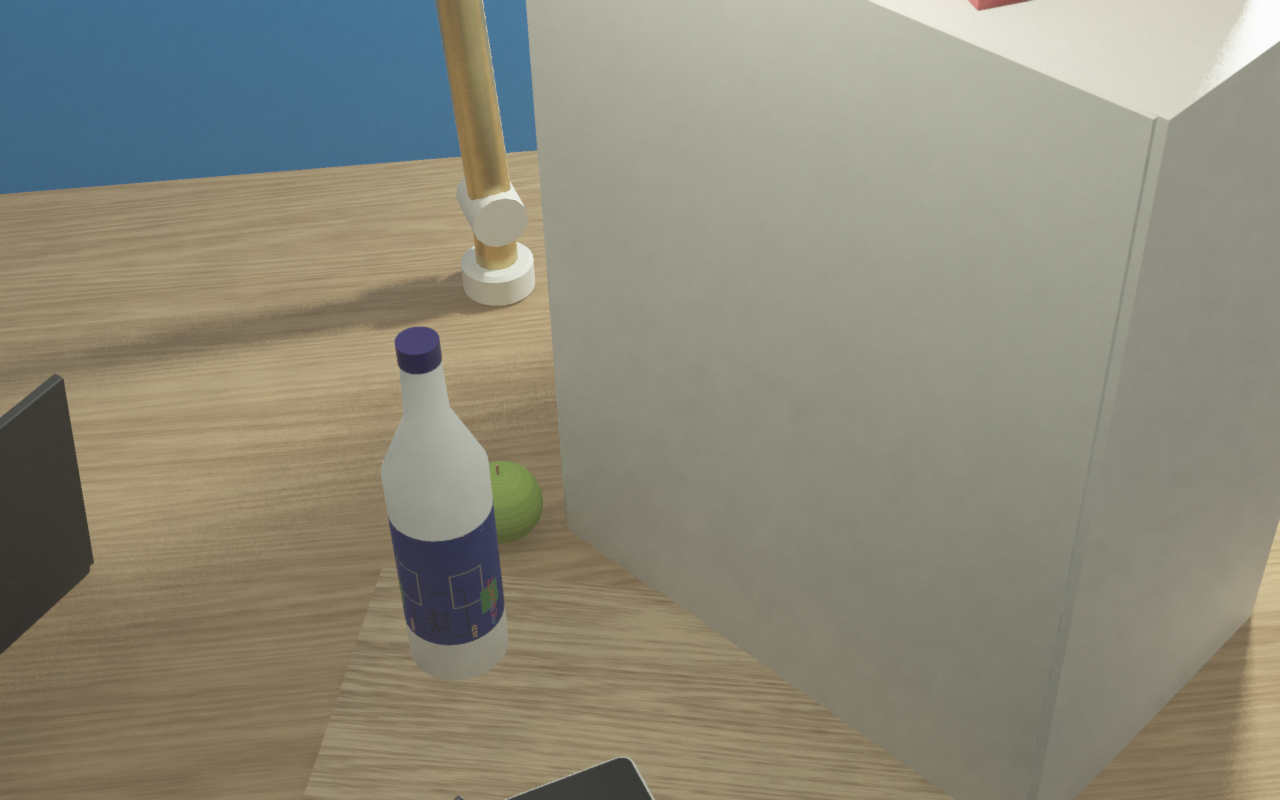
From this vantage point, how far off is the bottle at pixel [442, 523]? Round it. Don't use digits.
Four feet
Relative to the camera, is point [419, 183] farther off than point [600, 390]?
Yep
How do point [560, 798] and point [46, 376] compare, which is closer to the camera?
Point [560, 798]
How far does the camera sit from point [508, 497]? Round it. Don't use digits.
Five feet
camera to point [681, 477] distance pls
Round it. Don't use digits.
Four feet
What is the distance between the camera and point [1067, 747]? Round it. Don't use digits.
Four feet
